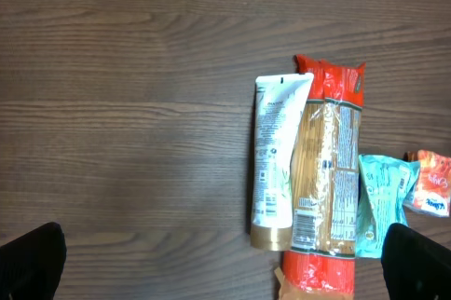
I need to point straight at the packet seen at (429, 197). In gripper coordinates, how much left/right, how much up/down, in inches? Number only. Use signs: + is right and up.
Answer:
10.3, -6.4
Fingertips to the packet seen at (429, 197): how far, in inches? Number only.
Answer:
15.1
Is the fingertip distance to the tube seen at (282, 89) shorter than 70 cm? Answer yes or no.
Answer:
Yes.
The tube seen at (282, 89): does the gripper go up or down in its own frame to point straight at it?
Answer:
down
